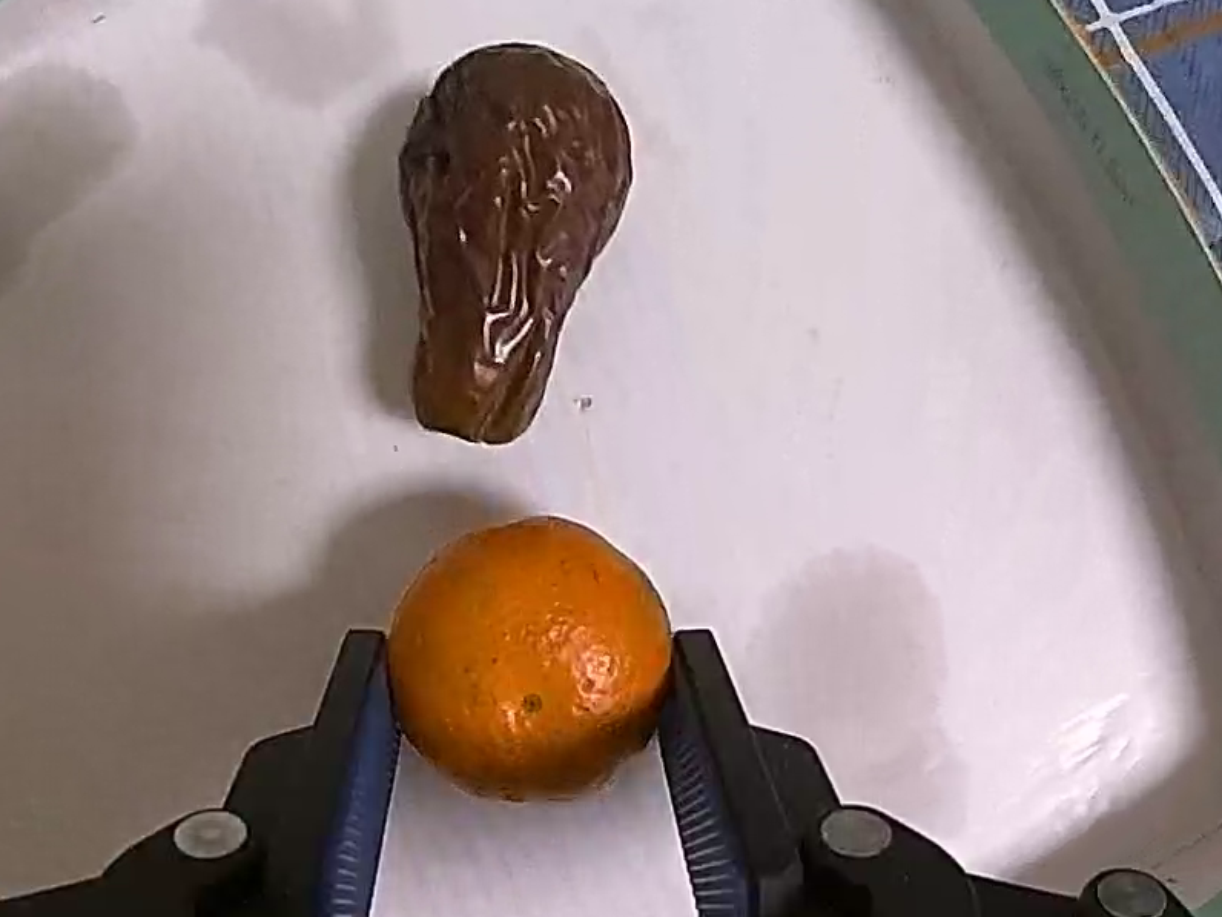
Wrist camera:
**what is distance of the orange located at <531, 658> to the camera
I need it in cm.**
10.4 cm

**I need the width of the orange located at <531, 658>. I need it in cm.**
3.4 cm

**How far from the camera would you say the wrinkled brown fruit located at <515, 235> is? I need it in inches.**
4.7 in

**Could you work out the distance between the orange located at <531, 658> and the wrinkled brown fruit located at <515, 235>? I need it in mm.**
52 mm

